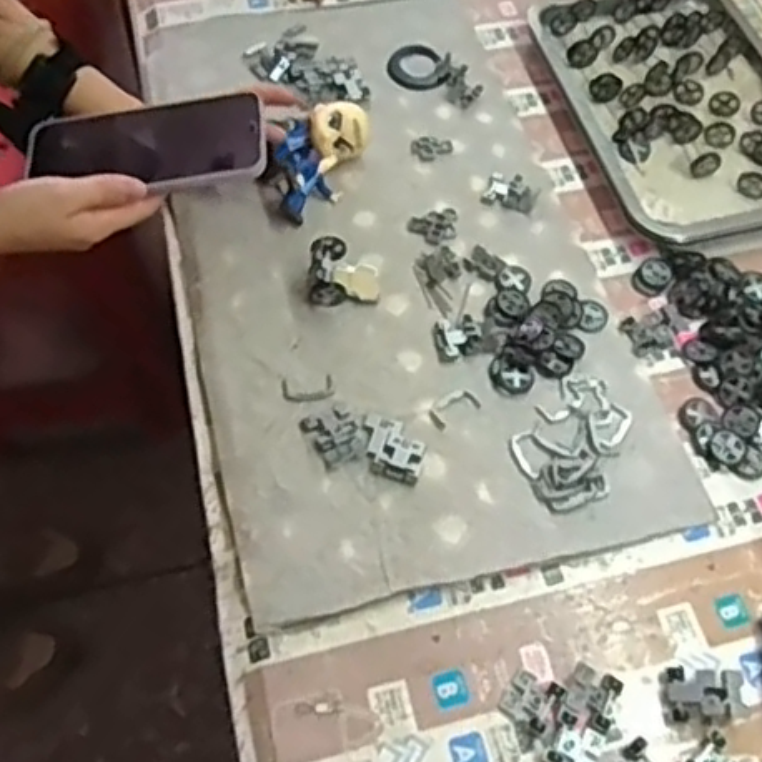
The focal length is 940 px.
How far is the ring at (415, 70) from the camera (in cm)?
90.1
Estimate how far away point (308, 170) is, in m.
0.767
